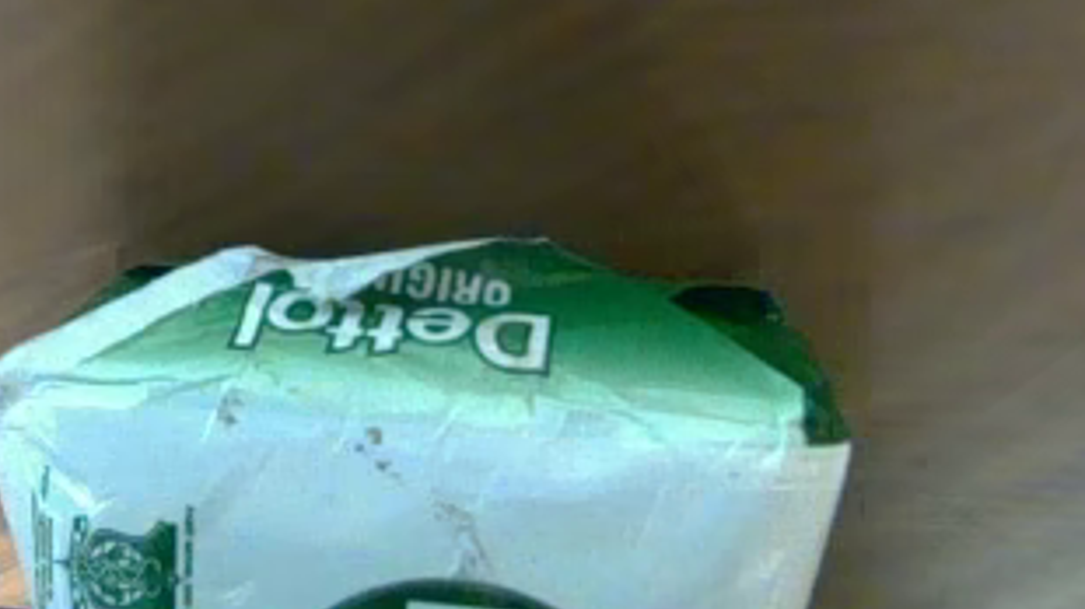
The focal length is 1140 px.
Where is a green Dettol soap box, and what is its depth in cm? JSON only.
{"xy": [418, 488], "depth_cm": 6.6}
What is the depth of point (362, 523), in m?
0.067
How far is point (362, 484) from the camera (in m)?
0.067
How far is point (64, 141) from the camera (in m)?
0.096
